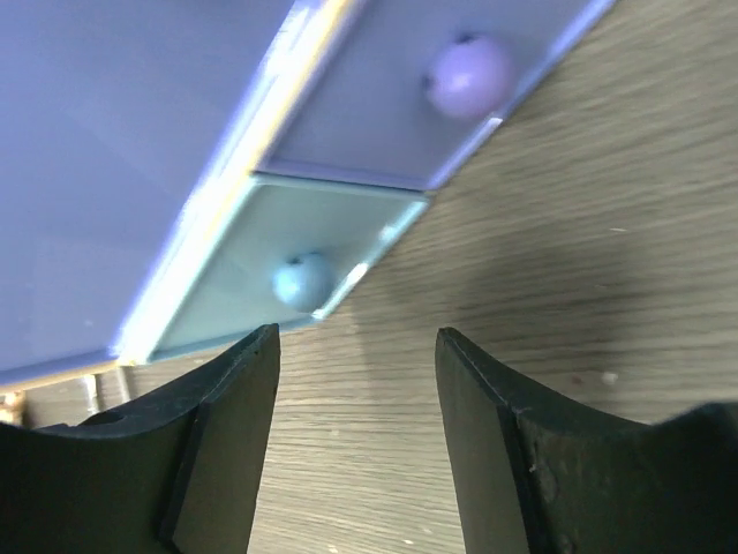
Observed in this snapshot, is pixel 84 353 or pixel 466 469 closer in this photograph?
pixel 466 469

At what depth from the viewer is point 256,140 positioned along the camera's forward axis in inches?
3.72

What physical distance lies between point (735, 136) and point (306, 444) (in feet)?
0.615

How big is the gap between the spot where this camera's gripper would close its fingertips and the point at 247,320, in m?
0.039

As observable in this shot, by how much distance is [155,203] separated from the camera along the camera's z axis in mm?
100

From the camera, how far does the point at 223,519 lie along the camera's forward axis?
8.9 cm

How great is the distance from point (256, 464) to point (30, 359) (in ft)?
0.218

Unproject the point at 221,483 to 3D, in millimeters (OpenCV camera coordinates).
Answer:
(-28, 40, 89)

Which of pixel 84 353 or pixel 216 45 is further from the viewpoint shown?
pixel 84 353

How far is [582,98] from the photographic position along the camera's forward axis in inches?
4.95

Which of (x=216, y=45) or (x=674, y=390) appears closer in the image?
(x=216, y=45)

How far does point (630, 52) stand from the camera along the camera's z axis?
11.8cm

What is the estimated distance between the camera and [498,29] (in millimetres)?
106

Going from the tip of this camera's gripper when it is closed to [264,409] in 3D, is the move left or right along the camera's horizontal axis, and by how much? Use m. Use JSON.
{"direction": "left", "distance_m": 0.025}

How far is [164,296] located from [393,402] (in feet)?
0.310

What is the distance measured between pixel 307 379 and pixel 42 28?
0.162 meters

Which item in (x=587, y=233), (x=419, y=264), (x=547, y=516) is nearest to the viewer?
(x=547, y=516)

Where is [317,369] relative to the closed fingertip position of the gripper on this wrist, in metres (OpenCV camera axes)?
(-0.018, 0.021, 0.050)

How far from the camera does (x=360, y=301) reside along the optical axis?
181mm

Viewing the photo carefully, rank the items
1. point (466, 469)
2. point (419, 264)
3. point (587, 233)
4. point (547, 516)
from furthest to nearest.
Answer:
point (419, 264)
point (587, 233)
point (466, 469)
point (547, 516)

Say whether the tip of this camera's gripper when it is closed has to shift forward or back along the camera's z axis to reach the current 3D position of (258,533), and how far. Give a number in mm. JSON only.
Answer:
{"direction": "forward", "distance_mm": 87}

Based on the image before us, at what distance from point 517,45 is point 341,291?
0.338 feet

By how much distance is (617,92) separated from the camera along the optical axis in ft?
0.395

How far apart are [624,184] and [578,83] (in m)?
0.031

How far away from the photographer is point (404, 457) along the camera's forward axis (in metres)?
0.174

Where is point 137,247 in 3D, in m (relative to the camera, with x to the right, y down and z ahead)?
(-0.054, -0.008, 0.108)

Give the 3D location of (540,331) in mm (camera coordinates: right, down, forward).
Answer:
(54, 15, 138)
